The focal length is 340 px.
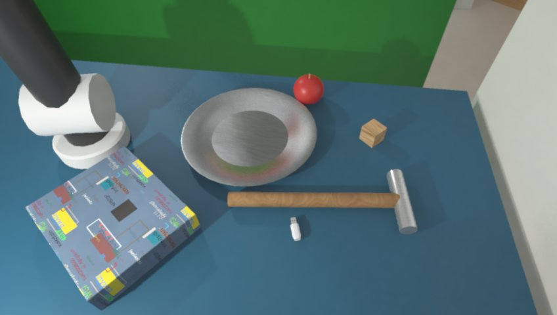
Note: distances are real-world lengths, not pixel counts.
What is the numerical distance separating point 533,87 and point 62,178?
838mm

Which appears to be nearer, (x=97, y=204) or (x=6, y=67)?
(x=97, y=204)

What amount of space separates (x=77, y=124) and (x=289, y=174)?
371mm

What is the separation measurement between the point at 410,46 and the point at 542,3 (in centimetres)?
47.5

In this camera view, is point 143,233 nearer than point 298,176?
Yes

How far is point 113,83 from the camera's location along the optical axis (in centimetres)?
79.6

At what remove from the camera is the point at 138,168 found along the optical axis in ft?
1.89

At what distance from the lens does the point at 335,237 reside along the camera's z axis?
53.4cm

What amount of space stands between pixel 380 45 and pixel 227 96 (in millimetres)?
567

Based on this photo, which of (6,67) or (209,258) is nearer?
(209,258)

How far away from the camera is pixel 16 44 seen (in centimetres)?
45.3

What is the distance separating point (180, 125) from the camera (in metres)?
0.70

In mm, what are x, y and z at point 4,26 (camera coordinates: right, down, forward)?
(-351, -168, 431)

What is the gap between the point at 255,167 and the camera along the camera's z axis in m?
0.62

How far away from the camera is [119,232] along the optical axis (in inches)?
19.62

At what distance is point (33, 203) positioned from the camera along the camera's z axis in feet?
1.75

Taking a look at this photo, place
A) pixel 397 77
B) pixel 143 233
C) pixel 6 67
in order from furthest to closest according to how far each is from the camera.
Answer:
pixel 397 77, pixel 6 67, pixel 143 233

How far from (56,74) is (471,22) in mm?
2452

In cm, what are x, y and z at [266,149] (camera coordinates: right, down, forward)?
(-2.3, -1.5, 64.9)

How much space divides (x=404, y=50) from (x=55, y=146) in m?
0.96

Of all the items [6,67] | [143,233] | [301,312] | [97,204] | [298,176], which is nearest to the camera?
[301,312]

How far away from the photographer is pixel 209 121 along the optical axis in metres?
0.69

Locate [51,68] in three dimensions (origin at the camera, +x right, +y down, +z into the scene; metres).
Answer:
(-0.336, -0.132, 0.499)
